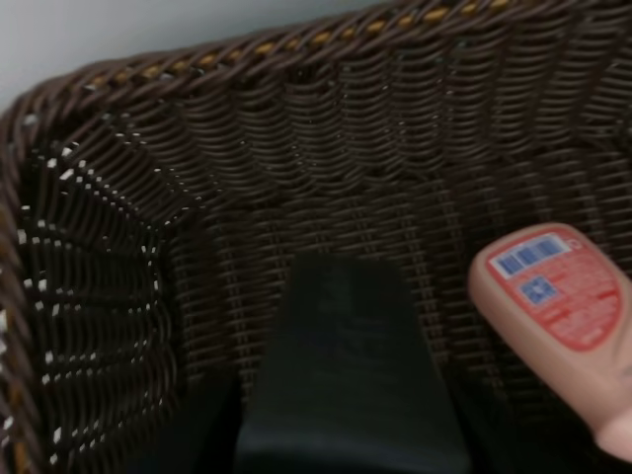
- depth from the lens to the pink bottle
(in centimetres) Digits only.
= 22.4
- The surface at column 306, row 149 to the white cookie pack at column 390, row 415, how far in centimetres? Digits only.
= not in frame
